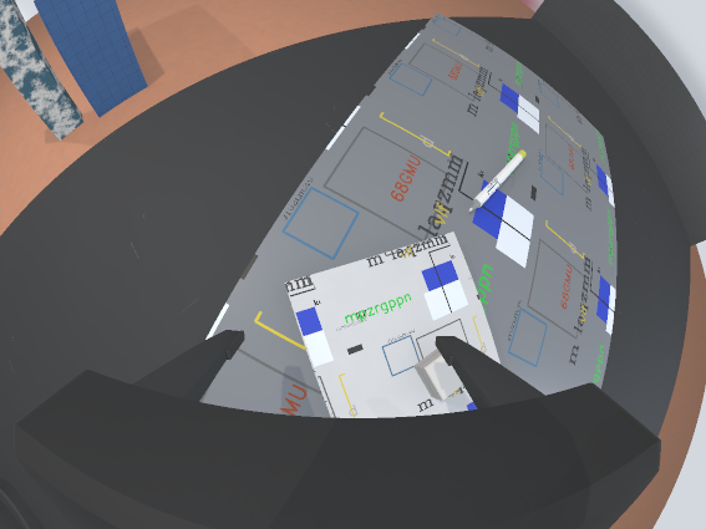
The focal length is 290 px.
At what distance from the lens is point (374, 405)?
17.7 cm

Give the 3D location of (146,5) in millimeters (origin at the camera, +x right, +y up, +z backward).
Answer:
(-1410, 1757, -1007)

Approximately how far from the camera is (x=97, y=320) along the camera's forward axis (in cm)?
15.6

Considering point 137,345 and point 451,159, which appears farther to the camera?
point 451,159

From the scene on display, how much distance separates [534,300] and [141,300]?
336 millimetres

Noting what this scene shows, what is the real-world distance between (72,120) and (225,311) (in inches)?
55.27

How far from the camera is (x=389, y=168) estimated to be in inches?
9.32

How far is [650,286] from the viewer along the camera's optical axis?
12.40 inches

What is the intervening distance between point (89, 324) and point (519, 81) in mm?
613

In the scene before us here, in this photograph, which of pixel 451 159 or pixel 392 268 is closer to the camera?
pixel 392 268

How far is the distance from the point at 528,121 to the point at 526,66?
0.619 ft

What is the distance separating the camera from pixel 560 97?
1.219 feet

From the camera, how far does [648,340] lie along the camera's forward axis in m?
0.28

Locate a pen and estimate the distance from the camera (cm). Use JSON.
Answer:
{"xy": [497, 181], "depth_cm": 25.1}

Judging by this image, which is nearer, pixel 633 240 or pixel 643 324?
pixel 643 324

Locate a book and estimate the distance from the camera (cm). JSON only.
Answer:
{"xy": [389, 327], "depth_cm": 19.2}

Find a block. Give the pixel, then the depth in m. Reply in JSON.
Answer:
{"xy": [437, 376], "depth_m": 0.172}

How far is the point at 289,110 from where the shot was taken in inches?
9.17

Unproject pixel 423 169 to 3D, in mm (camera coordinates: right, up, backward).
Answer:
(64, 85, -245)

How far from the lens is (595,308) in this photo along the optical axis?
26.0 cm
